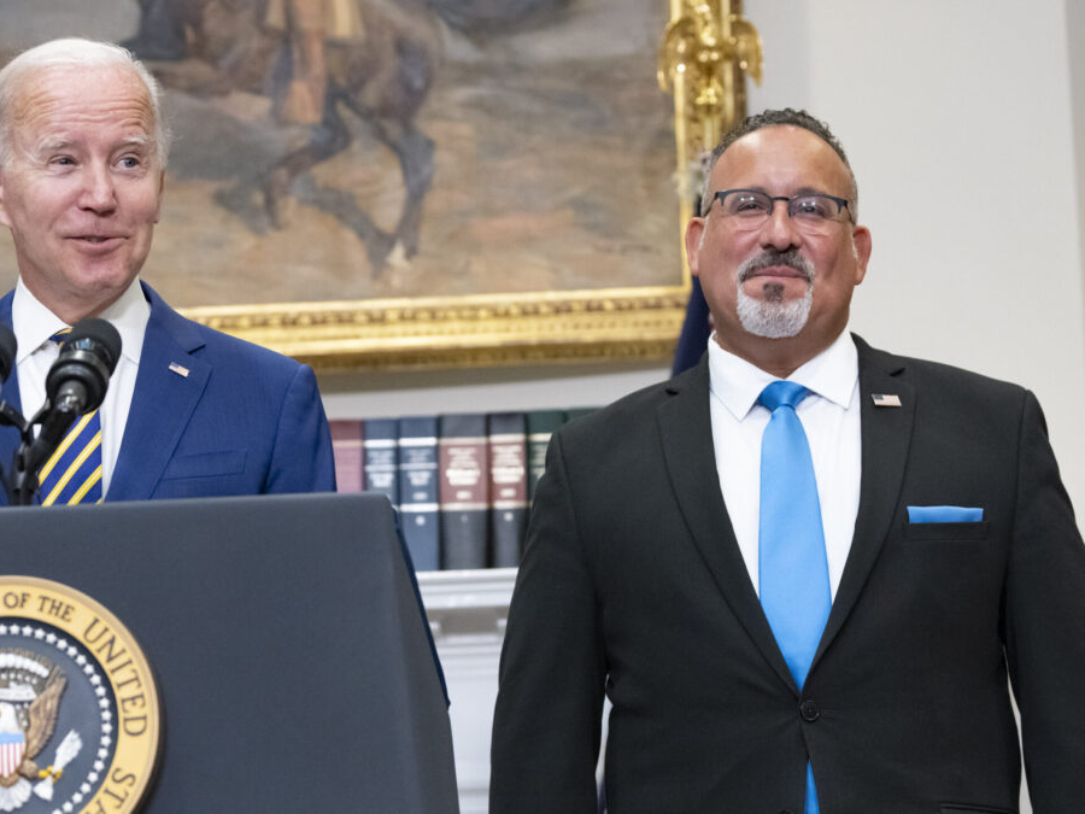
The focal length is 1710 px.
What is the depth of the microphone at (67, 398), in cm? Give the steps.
Edge pixels: (82, 321), (36, 476)
Real span across the view ~ 15.6 cm
Span in pixels = sqrt((82 - 36)**2 + (476 - 321)**2) = 162 px
Distance from the camera = focal length * real span / span in pixels = 1710 * 15.6 / 162 = 164.7 cm
